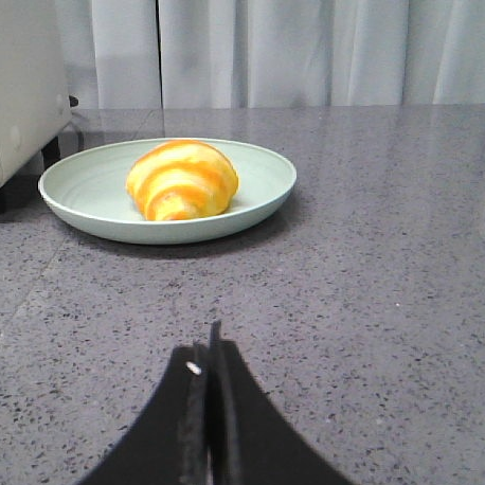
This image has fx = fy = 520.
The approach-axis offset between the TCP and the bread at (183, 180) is 24.9 cm.
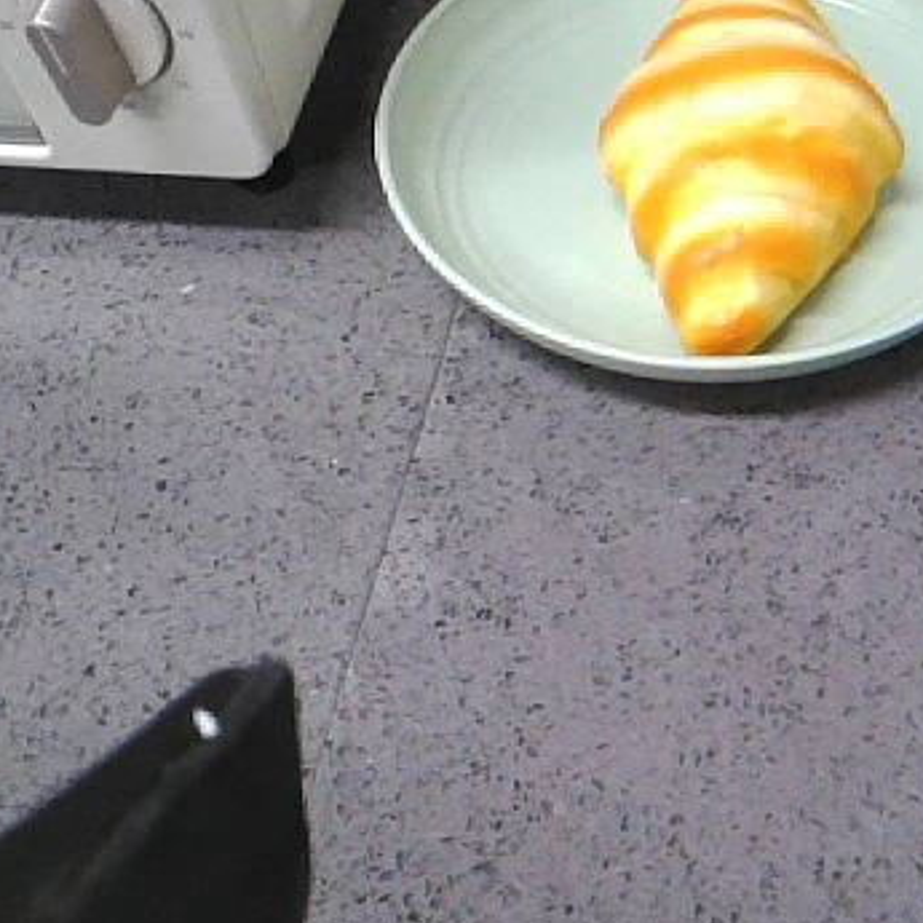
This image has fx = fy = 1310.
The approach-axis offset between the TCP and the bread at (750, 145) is 24.5 cm.
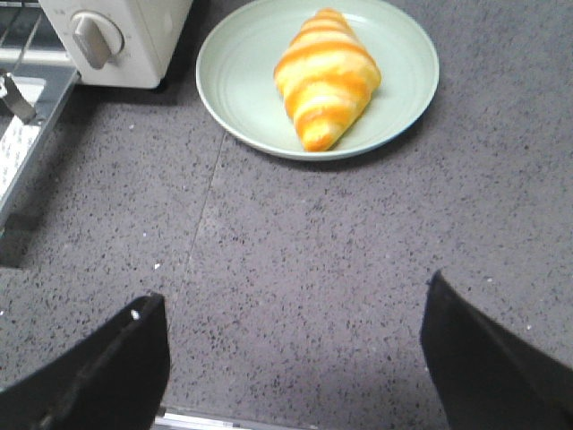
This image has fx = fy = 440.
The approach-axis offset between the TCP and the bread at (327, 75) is 24.1 cm.
